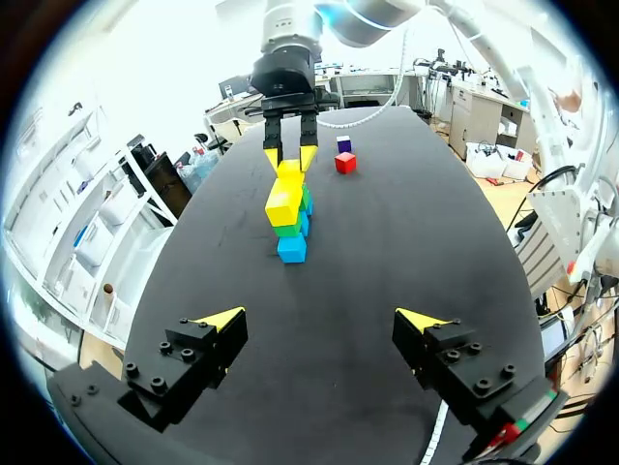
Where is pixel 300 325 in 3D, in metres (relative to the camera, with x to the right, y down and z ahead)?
(-0.022, 0.102, 0.222)

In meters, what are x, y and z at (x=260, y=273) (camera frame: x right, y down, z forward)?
(-0.082, 0.051, 0.278)

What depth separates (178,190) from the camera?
1.598 meters

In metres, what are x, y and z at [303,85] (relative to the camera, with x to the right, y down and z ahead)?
(-0.020, -0.189, 0.203)

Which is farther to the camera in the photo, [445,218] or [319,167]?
[319,167]

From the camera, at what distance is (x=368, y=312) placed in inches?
8.51

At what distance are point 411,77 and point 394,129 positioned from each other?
2.509 metres

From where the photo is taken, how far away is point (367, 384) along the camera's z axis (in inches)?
6.48

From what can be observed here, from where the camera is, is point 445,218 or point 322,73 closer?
point 445,218

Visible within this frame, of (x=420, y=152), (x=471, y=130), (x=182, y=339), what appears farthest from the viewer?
(x=471, y=130)

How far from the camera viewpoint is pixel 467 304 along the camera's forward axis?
0.620 ft

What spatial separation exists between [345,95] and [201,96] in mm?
2090

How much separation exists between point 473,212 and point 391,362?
273 millimetres

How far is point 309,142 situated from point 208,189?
367 mm

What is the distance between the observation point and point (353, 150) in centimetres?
45.3

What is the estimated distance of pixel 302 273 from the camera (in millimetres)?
266

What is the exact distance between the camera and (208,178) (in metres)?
0.525

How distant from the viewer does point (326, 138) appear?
0.526 meters

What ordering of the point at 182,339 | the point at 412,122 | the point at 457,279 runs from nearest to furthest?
the point at 182,339 → the point at 457,279 → the point at 412,122

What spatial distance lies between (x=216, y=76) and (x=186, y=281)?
140.50 inches

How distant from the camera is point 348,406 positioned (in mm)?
151

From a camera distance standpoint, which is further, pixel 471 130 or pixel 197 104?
pixel 197 104

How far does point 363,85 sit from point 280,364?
306.3 cm
